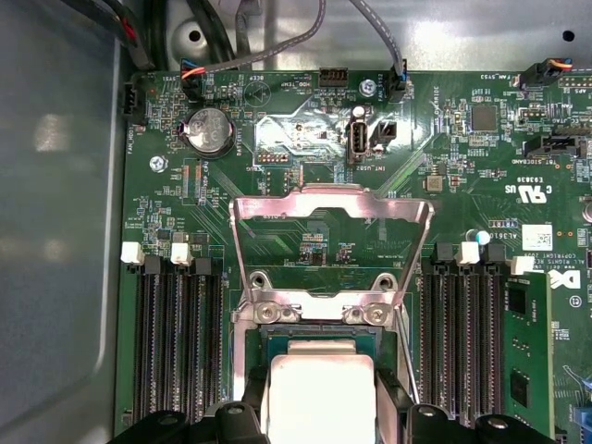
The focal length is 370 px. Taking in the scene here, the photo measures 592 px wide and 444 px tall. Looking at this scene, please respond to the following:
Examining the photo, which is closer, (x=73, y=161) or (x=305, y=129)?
(x=73, y=161)

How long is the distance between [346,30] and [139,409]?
0.202m

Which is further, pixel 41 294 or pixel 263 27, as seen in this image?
pixel 263 27

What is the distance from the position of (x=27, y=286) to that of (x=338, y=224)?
0.116 meters

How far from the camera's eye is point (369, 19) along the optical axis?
0.366 ft

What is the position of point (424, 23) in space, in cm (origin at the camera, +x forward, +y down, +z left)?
(18.0, -10.1, -6.4)

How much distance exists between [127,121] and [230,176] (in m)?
0.055

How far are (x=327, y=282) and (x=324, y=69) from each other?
9.4 cm

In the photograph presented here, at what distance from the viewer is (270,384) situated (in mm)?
139

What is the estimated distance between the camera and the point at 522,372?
139 millimetres

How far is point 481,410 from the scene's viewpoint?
152 mm

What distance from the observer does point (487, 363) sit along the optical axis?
0.153 m

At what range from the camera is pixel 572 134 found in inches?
6.31

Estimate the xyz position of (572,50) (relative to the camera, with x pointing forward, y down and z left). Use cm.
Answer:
(17.7, -8.6, -13.5)

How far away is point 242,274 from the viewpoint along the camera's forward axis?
0.158m

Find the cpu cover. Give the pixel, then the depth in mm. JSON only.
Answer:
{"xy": [277, 204], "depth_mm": 112}

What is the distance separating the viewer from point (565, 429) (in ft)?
0.507

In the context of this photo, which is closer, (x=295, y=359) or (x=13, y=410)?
(x=13, y=410)
